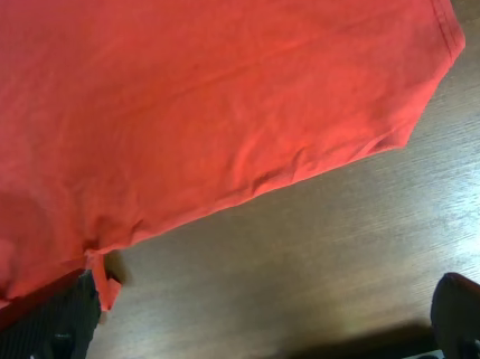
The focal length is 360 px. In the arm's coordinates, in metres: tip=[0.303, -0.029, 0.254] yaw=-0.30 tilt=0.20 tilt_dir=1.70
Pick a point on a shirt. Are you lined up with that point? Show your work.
Shirt: pixel (158, 90)
Where the gripper would land: (290, 126)
Gap right in the picture: about -0.130 m
Gap up in the picture: about 0.033 m
Picture right, in the arm's axes = (cos(yaw), sin(yaw)) = (cos(-0.30), sin(-0.30)) = (0.955, -0.296)
Picture up, in the arm's axes = (-sin(yaw), cos(yaw)) = (0.296, 0.955)
Move = gap right * picture right + gap up * picture up = -0.130 * (0.955, -0.296) + 0.033 * (0.296, 0.955) = (-0.114, 0.070) m
New position = tip + move = (0.303, -0.029) + (-0.114, 0.070) = (0.189, 0.041) m
Distance to move = sqrt((-0.114)^2 + 0.070^2) = 0.134 m
Lined up (within 0.02 m)? 0.134 >= 0.02, so no
